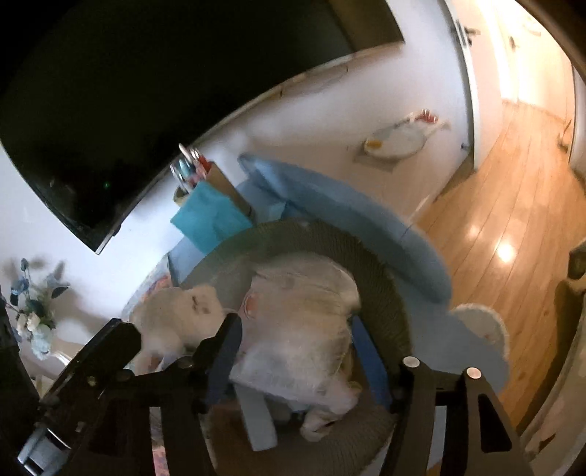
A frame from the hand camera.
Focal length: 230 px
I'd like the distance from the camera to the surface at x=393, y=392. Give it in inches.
2.4
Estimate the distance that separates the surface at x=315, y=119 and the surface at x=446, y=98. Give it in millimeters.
937
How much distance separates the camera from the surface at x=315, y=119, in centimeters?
53.5
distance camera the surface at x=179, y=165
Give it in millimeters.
328
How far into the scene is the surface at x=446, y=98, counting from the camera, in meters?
0.777
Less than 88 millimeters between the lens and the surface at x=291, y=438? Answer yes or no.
no
